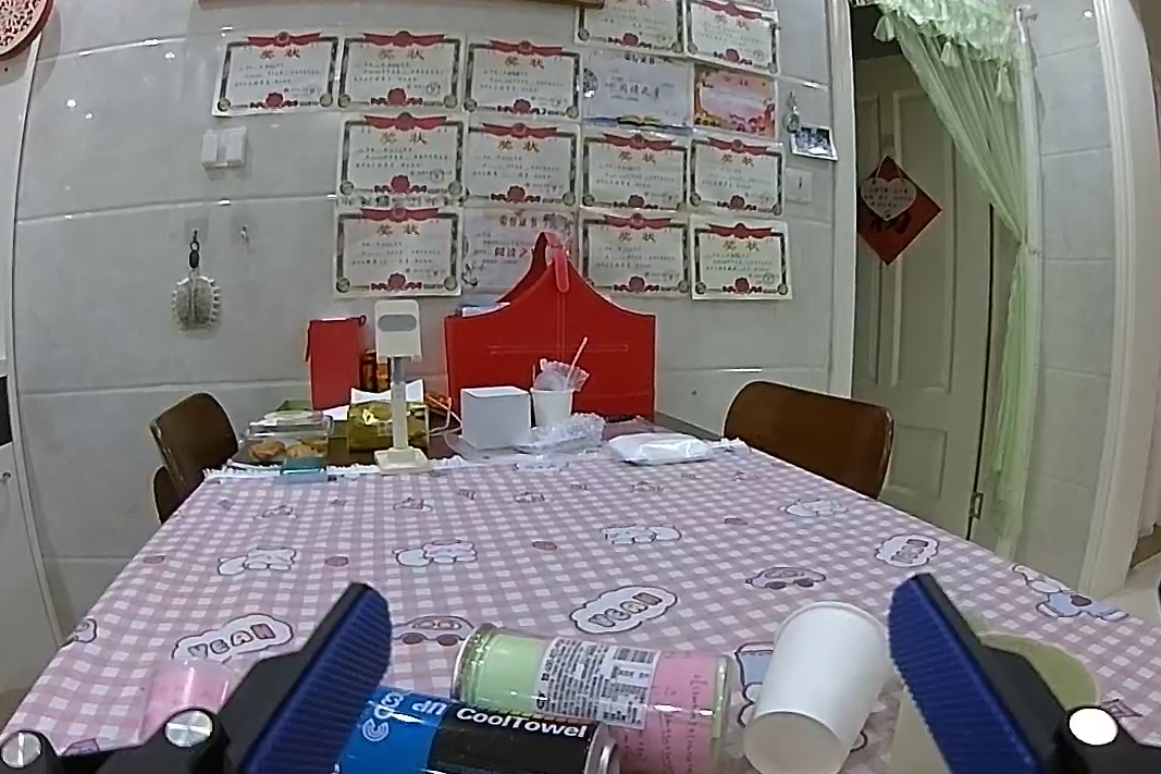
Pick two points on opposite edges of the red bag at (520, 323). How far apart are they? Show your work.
Real size: about 41.6 cm
Endpoints: (445, 320), (655, 329)
Size in the image = sqrt((655 - 445)^2 + (329 - 320)^2) = 210 px
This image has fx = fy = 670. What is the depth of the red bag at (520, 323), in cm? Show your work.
Distance = focal length * real size / size in the image = 670 * 41.6 / 210 = 132.7 cm
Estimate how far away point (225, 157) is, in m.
1.17
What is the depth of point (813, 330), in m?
1.74
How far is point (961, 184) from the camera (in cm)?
216.6
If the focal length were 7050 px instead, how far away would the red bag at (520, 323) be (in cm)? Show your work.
Distance = focal length * real size / size in the image = 7050 * 41.6 / 210 = 1396.6 cm
